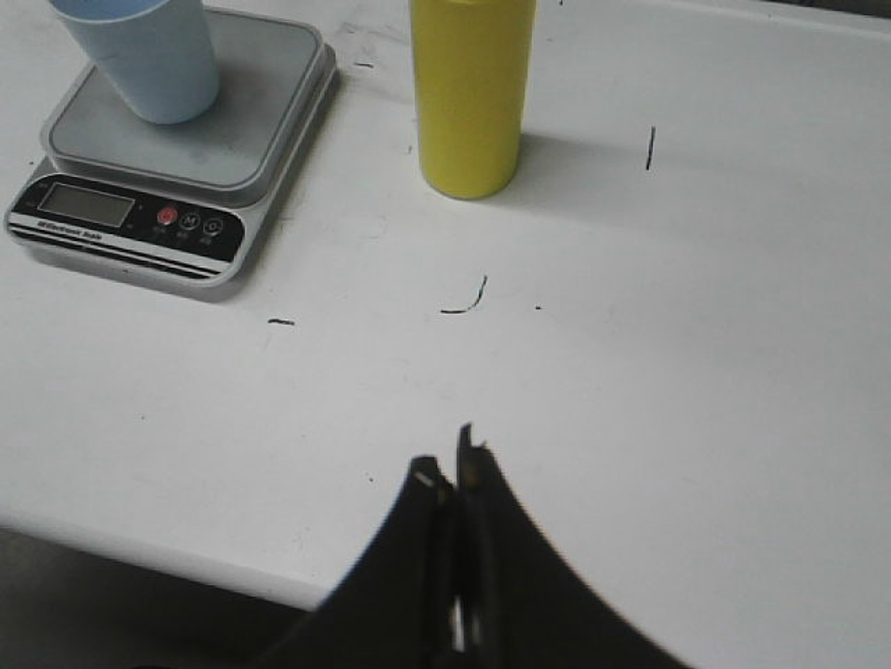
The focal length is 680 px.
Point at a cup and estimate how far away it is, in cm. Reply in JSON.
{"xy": [471, 45], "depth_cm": 33.4}
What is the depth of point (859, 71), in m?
0.493
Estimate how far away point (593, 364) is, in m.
0.385
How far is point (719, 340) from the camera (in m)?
0.391
